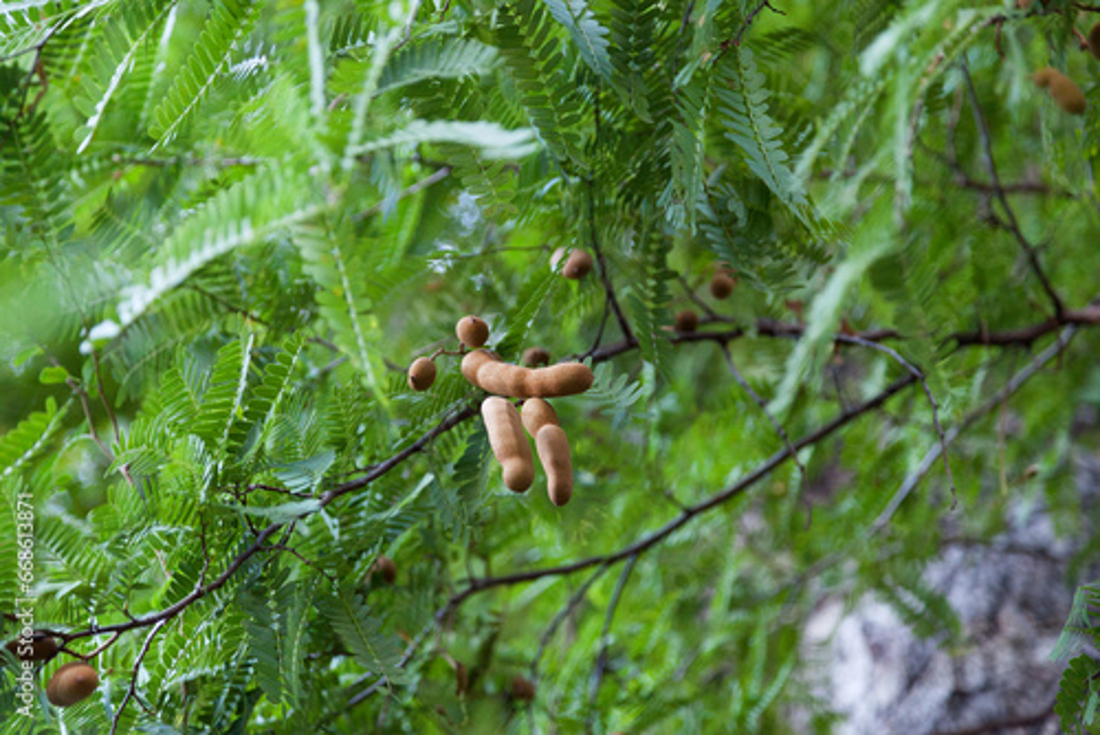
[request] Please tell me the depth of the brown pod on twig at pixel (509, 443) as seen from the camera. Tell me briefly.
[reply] Close to 27 inches.
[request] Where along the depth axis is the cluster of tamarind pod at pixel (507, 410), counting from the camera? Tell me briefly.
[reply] The depth is 27 inches.
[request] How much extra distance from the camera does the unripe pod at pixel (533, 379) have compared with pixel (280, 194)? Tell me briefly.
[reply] Around 5 inches deeper.
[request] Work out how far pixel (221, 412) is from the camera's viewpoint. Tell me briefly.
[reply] It's 31 inches away.
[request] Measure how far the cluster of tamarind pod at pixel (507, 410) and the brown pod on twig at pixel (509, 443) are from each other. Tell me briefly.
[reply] roughly 1 inch
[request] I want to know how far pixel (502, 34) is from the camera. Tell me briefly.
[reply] About 28 inches from the camera.
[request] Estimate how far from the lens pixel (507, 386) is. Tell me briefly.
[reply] The depth is 28 inches.
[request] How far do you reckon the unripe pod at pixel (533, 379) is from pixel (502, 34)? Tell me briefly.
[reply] About 10 inches apart.
